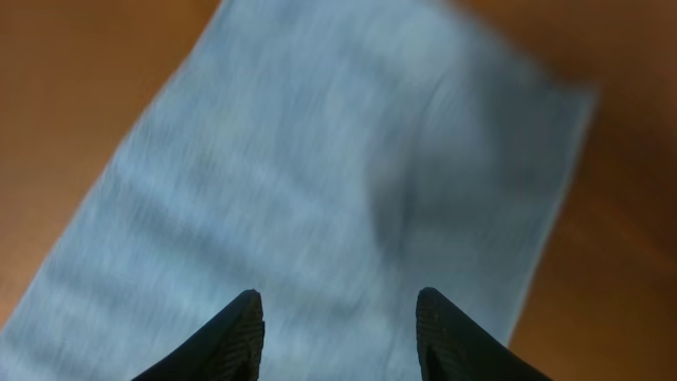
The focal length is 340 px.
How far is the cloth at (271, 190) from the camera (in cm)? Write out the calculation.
Actual size ≈ 26.7 cm
Edges: (91, 190), (564, 190)
Size in pixels = 564 - 91 = 473 px
Depth = focal length × actual size / size in pixels = 340 × 26.7 / 473 = 19.2 cm
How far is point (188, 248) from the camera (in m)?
0.19
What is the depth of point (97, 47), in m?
0.19
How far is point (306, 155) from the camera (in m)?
0.19
